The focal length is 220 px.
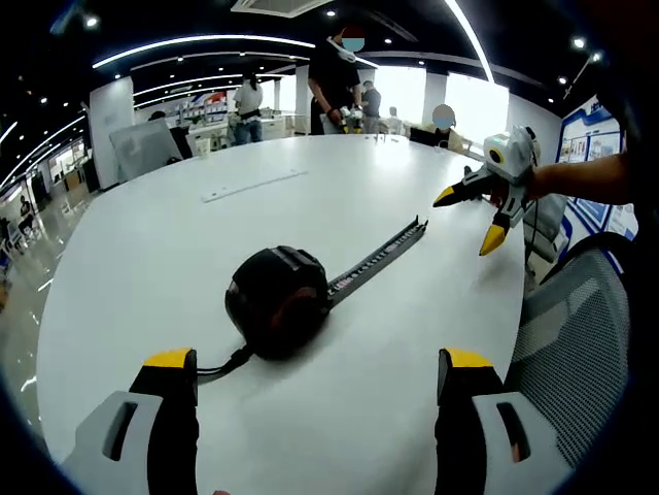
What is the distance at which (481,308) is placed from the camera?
8.85 inches

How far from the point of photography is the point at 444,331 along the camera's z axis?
0.664 ft

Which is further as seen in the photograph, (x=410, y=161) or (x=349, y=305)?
(x=410, y=161)

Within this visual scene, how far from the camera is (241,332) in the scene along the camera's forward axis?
5.92 inches

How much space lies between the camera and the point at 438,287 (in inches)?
10.08

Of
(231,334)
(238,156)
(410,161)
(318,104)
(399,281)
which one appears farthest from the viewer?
(318,104)

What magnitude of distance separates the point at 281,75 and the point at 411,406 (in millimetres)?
7676

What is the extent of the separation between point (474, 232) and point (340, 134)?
1.29 metres

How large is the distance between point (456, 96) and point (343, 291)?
6.07 meters

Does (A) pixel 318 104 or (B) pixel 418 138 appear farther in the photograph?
(B) pixel 418 138

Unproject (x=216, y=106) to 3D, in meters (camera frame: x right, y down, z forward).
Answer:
(-3.110, -4.147, 4.631)

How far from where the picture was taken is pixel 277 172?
58.3 cm

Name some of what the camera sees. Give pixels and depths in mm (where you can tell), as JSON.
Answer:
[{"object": "mesh chair", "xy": [577, 339]}, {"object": "black tape measure", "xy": [281, 300], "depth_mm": 142}, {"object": "white power strip", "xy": [251, 186], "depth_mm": 493}]

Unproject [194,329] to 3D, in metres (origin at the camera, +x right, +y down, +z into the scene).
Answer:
(-0.138, 0.081, 0.188)

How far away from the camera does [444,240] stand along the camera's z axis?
0.35 m

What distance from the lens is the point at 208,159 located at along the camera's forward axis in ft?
2.52

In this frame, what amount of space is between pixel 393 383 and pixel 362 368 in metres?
0.03

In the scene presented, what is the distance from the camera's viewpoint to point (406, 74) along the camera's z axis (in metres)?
4.12
